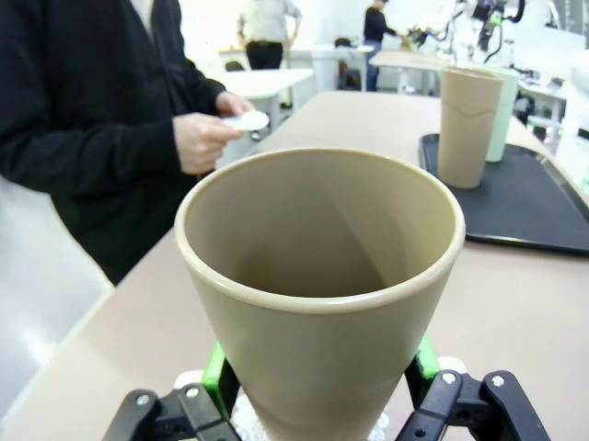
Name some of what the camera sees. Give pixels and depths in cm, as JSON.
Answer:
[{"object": "cup", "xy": [323, 275], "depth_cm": 13.7}]

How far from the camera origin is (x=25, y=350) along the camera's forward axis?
1147mm

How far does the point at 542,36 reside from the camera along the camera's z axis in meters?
1.542

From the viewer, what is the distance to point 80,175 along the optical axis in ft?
1.276

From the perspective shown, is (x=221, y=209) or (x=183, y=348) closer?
(x=221, y=209)

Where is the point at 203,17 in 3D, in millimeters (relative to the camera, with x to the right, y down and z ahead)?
(-1235, -2886, 3928)

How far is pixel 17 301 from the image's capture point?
1.389m

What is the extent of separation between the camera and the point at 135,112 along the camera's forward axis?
457mm

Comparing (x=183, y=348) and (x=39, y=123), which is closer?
(x=183, y=348)

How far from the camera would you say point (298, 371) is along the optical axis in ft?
0.245

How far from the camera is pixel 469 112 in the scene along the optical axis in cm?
36.0

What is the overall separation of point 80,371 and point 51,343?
143.8 cm

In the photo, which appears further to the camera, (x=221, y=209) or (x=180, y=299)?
(x=180, y=299)

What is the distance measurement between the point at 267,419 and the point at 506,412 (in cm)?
8.3

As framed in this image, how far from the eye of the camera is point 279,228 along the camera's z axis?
124 millimetres

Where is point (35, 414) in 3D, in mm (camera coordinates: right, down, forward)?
(-200, 147, 174)

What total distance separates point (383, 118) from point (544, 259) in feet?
1.677

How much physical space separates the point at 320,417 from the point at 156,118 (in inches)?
20.01
